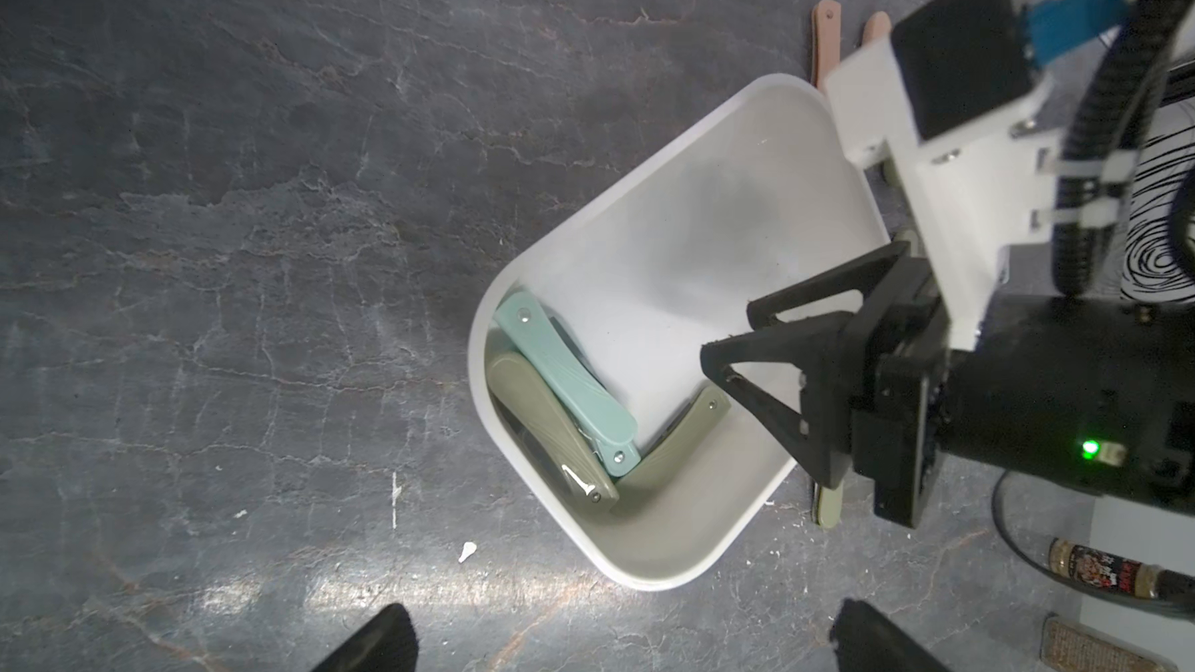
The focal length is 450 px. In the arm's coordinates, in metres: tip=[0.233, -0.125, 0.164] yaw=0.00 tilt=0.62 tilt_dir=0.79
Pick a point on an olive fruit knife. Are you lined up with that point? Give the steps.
Olive fruit knife: at (548, 434)
Spot straight below the gripper: (486, 459)
Error right in the image ≈ 0.027 m
Error up in the image ≈ 0.014 m
Image right, in the arm's axes = (cos(yaw), sin(yaw)) = (cos(0.00), sin(0.00)) = (1.000, 0.000)
Image up, in the arm's axes = (-sin(yaw), cos(yaw)) = (0.000, 1.000)
Move = error right × image right + error up × image up = 0.027 × (1.000, 0.000) + 0.014 × (0.000, 1.000) = (0.027, 0.014) m
Target = tip + move = (0.233, -0.125) + (0.027, 0.014) = (0.260, -0.111) m
Length of the move = √(0.027² + 0.014²) = 0.030 m
Lined up (within 0.02 m)? 0.030 ≥ 0.02, so no
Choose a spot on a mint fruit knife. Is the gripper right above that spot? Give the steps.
Mint fruit knife: at (567, 380)
Spot straight below the gripper: (486, 459)
Error right in the image ≈ 0.037 m
Error up in the image ≈ 0.040 m
Image right, in the arm's axes = (cos(yaw), sin(yaw)) = (cos(0.00), sin(0.00)) = (1.000, 0.000)
Image up, in the arm's axes = (-sin(yaw), cos(yaw)) = (0.000, 1.000)
Move = error right × image right + error up × image up = 0.037 × (1.000, 0.000) + 0.040 × (0.000, 1.000) = (0.037, 0.040) m
Target = tip + move = (0.233, -0.125) + (0.037, 0.040) = (0.270, -0.085) m
Length of the move = √(0.037² + 0.040²) = 0.054 m
Lined up (within 0.02 m)? 0.054 ≥ 0.02, so no
